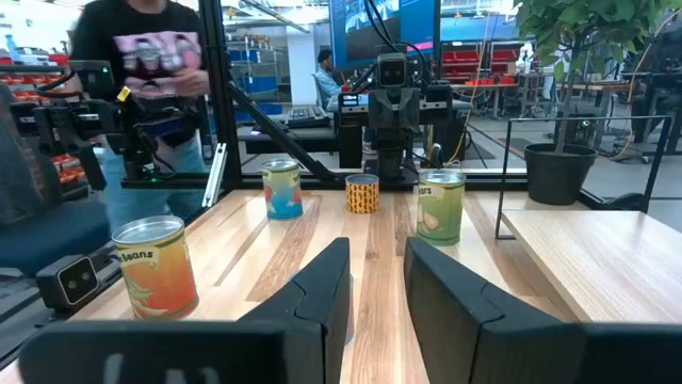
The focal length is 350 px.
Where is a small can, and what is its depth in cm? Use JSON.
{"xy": [150, 241], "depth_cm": 33.5}
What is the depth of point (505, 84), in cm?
412.2
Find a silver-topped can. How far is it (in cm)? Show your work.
Position in the image: (280, 169)
Edges: (279, 159), (284, 219)
Apparent span = √((284 - 279)² + (219 - 159)²) = 60 px
Real span ≈ 10.8 cm
Depth = focal length · real span / apparent span = 350 · 10.8 / 60 = 63.0 cm
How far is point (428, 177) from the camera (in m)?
0.514
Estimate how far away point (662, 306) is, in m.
0.316
